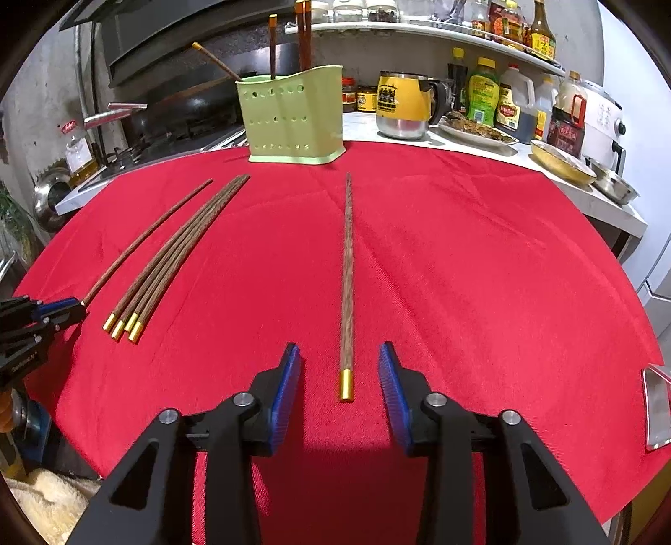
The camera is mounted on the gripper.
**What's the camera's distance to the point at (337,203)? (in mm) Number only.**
243

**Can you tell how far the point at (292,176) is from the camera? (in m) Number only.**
0.295

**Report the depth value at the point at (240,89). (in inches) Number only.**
10.4

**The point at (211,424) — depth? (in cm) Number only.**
6.2

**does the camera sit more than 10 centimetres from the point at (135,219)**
Yes

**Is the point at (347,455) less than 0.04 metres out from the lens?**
No

